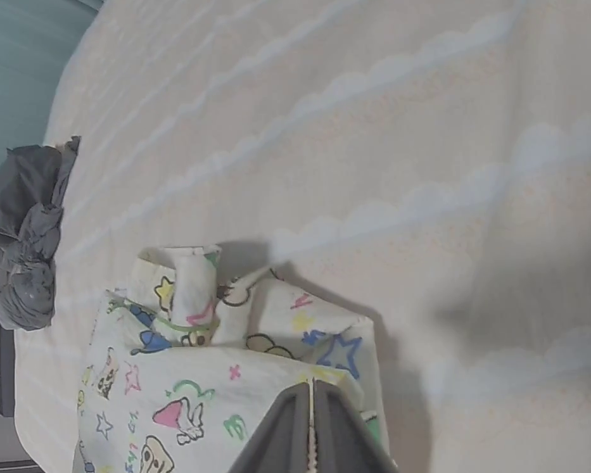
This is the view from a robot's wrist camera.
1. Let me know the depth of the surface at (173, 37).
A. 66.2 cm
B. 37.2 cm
B
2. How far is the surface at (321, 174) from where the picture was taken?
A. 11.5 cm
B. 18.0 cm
B
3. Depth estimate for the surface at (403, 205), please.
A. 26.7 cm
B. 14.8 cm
B
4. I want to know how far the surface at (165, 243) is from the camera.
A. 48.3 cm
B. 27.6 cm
B
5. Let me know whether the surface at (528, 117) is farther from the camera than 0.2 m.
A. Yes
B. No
B
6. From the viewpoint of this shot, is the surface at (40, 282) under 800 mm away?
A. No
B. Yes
B
